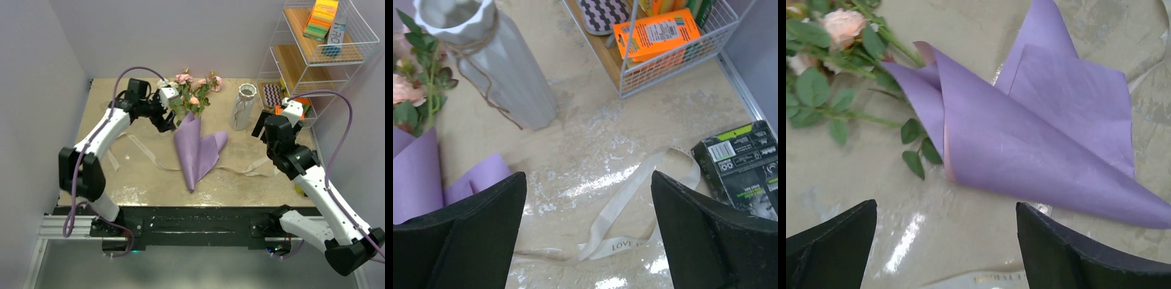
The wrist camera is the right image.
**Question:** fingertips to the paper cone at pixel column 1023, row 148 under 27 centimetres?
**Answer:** yep

